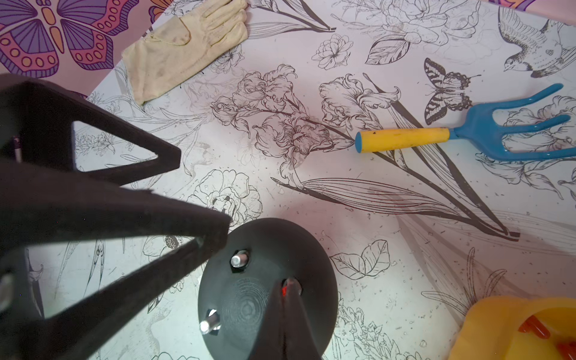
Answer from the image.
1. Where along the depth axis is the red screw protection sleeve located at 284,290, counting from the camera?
86 millimetres
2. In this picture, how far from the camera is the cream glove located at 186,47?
362 millimetres
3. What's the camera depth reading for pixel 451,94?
265 millimetres
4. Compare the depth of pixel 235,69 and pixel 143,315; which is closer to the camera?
pixel 143,315
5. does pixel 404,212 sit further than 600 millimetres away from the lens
no
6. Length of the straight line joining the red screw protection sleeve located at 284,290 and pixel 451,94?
318 millimetres
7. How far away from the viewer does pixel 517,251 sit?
208 millimetres
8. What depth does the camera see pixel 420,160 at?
248 millimetres
